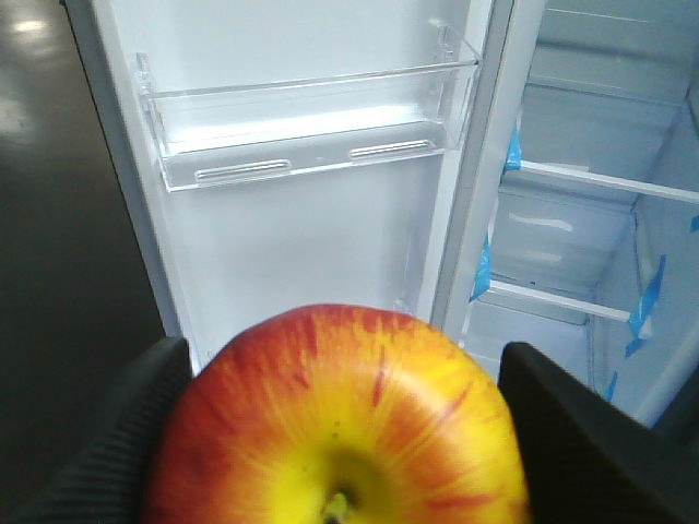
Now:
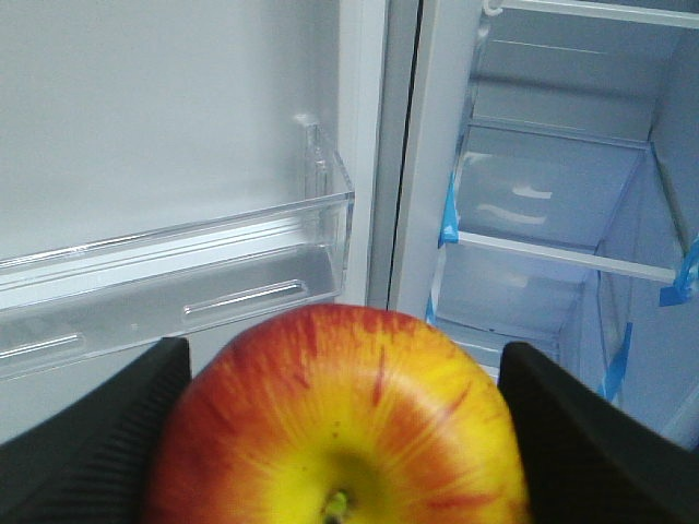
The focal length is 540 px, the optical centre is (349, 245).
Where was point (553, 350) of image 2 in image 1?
[591, 299]
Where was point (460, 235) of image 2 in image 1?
[522, 163]
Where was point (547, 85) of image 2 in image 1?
[598, 49]
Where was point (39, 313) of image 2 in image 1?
[255, 148]
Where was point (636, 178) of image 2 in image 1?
[674, 133]
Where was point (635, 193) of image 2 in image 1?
[673, 146]
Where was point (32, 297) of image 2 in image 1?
[247, 139]
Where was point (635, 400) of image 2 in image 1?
[666, 312]
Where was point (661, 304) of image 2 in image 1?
[692, 230]
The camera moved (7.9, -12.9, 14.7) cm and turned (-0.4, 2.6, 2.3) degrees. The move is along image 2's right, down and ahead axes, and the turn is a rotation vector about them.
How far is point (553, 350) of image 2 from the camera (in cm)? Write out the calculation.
Same point in image 1: (591, 299)
Lens distortion: small
With the camera's turn undone = (591, 299) rotated by (0.4, -2.6, -2.3) degrees = (564, 285)
Disparity in y = 285 - 350 = -65 px
Pixels from centre = 285 - 245 = 40 px
Depth = (focal length * move down - pixels from centre * move ahead) / disparity = (540 * (-12.9) - 40 * 14.7) / (-65) = (-6966 - 588) / (-65) = -7554 / (-65) = 116.2 cm
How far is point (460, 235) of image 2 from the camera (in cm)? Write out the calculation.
Same point in image 1: (522, 163)
Lens distortion: small
With the camera's turn undone = (522, 163) rotated by (0.4, -2.6, -2.3) degrees = (492, 154)
Disparity in y = 154 - 235 = -81 px
Pixels from centre = 154 - 245 = -91 px
Depth = (focal length * move down - pixels from centre * move ahead) / disparity = (540 * (-12.9) - (-91) * 14.7) / (-81) = (-6966 - (-1337.7)) / (-81) = -5628.3 / (-81) = 69.5 cm
